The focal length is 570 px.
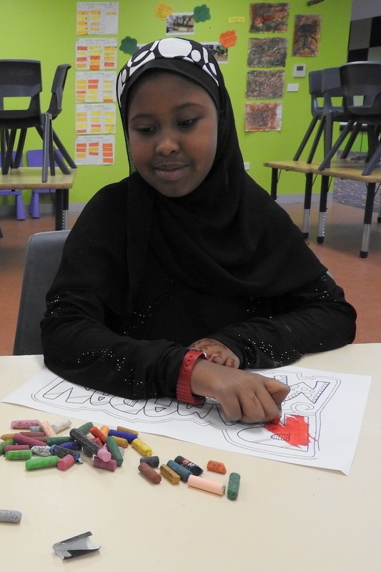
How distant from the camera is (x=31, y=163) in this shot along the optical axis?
5762 mm

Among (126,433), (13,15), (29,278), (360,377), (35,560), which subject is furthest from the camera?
(13,15)

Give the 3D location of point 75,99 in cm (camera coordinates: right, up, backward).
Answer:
(-119, 194, -588)

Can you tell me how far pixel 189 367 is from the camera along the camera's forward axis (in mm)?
764

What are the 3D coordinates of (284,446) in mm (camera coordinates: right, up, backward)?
(111, -190, -670)

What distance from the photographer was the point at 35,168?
14.4 feet

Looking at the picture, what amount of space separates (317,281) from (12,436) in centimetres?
64

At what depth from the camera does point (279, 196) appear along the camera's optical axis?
6.92m

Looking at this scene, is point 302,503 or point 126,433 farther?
point 126,433

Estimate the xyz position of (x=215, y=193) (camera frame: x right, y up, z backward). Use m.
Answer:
(0.05, 0.17, -1.04)

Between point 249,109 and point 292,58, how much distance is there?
0.76m

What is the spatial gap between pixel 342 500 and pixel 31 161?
224 inches

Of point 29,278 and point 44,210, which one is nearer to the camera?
point 29,278

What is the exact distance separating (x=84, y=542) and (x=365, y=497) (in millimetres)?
281

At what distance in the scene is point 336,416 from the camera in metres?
0.75

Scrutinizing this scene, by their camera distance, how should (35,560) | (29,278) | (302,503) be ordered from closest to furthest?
(35,560), (302,503), (29,278)

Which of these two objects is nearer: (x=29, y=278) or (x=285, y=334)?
(x=285, y=334)

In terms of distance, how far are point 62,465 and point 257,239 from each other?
587mm

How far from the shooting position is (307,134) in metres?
5.38

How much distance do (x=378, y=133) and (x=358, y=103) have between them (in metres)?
4.47

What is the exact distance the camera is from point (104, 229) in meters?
1.01

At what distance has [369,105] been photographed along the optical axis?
168 inches

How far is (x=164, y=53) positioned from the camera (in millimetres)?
928
